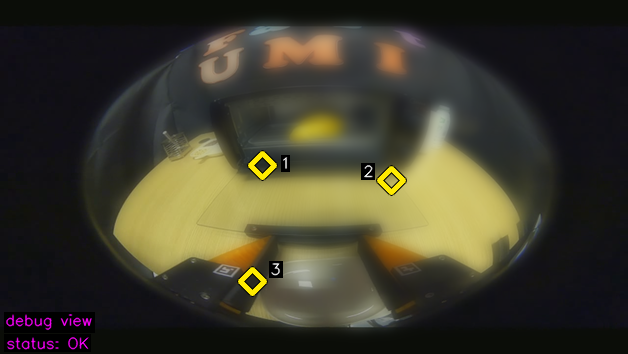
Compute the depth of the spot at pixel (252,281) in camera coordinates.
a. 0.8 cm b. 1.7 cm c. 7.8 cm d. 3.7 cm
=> c
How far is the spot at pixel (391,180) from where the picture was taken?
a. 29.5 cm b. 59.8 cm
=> a
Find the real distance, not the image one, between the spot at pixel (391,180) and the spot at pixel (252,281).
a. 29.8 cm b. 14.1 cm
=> a
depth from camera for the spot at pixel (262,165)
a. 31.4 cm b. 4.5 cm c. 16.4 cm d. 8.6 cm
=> a
